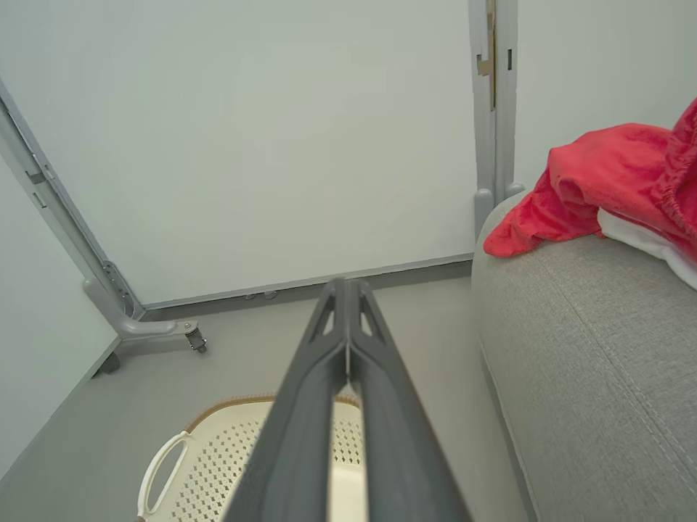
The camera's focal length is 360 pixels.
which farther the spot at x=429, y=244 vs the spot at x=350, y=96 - the spot at x=429, y=244
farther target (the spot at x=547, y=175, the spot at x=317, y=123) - the spot at x=317, y=123
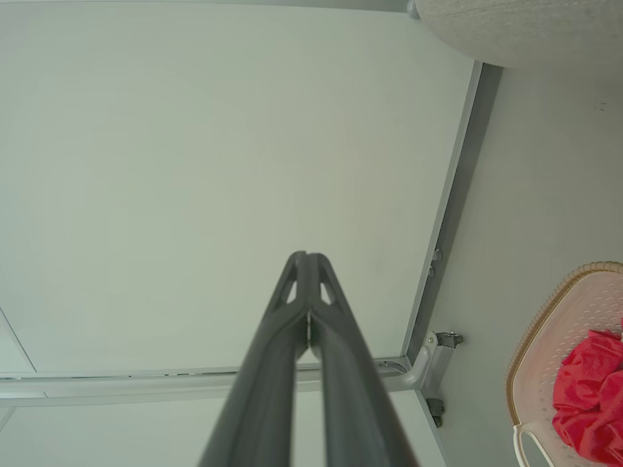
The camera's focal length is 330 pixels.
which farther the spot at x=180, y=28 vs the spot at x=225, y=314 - the spot at x=225, y=314
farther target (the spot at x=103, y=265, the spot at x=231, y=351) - the spot at x=231, y=351
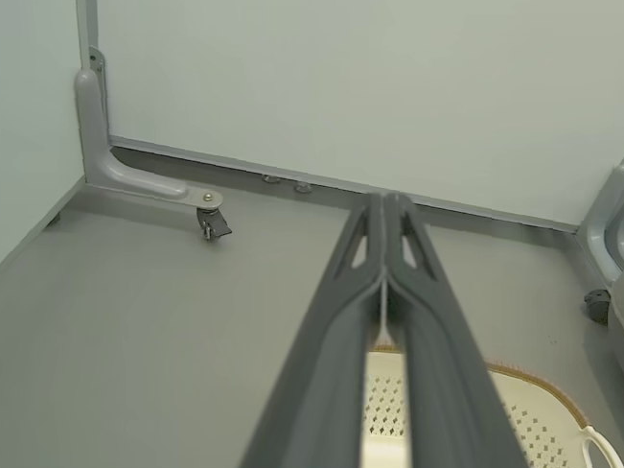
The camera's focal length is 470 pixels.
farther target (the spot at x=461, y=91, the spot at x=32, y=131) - the spot at x=461, y=91
